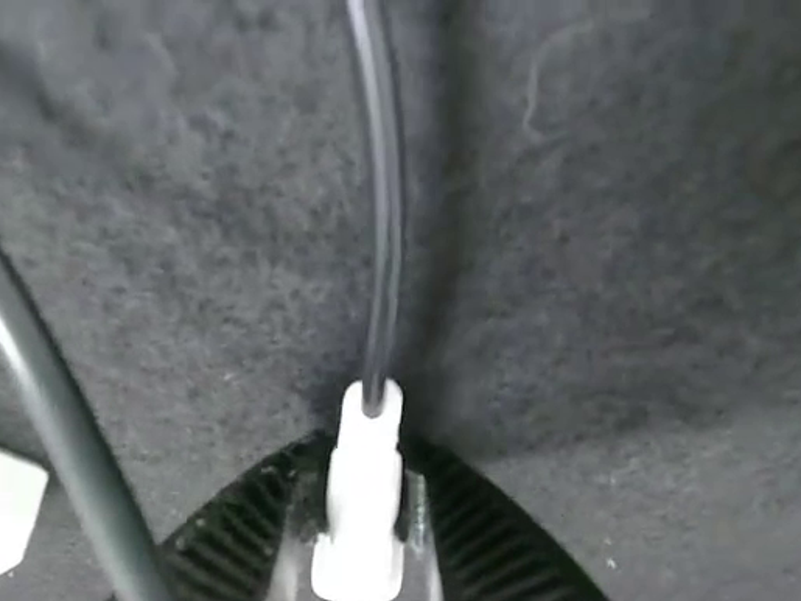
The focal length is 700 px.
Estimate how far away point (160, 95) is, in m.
0.073
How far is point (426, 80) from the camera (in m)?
0.070
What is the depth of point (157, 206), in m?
0.084
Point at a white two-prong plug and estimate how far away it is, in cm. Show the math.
Position in the image: (358, 497)
Edges: (327, 494), (400, 494)
Apparent size = 400 - 327 = 73 px
Physical size: about 1.2 cm
Distance = focal length * physical size / apparent size = 700 * 1.2 / 73 = 11.5 cm
